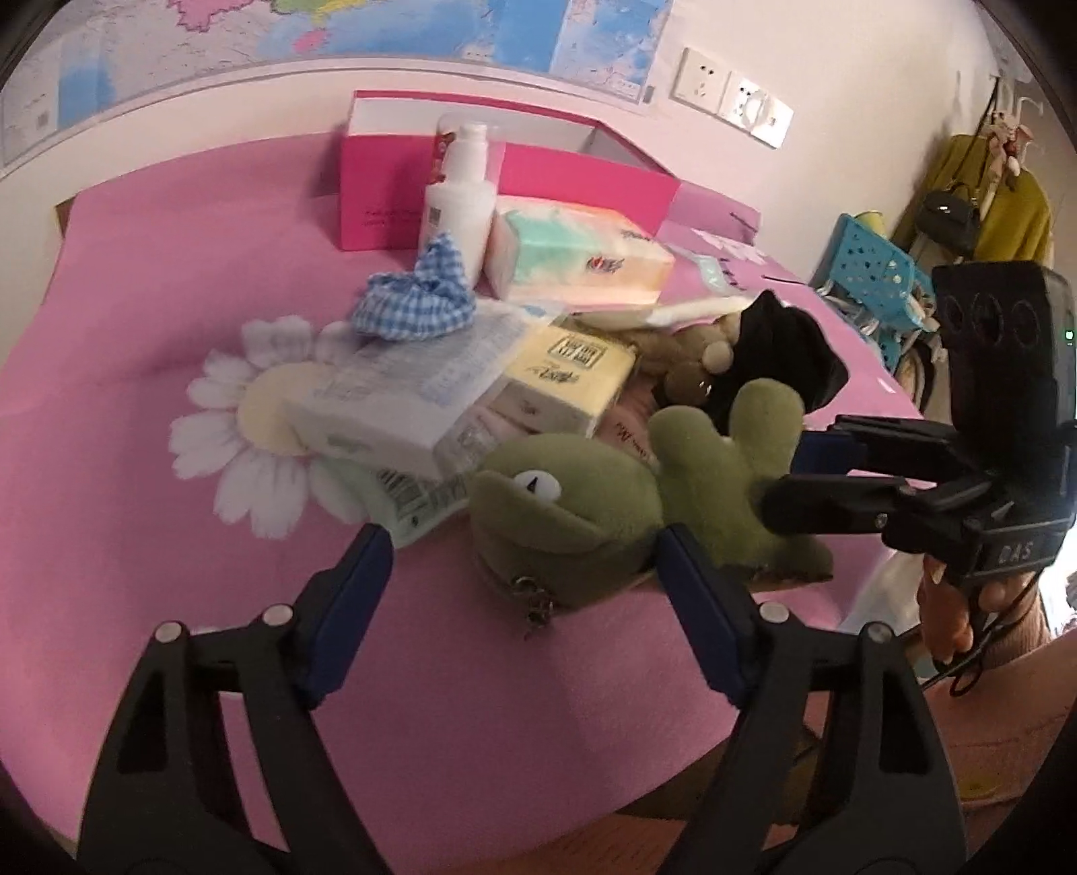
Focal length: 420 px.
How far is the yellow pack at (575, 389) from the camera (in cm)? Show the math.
Physical size: about 4.8 cm
Opposite edges: (517, 354), (607, 408)
Size in pixels = sqrt((607 - 517)^2 + (408 - 354)^2) = 105 px
Depth = focal length * physical size / size in pixels = 420 * 4.8 / 105 = 19.2 cm
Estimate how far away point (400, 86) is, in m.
0.325
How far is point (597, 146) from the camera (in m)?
0.404
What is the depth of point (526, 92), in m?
0.372
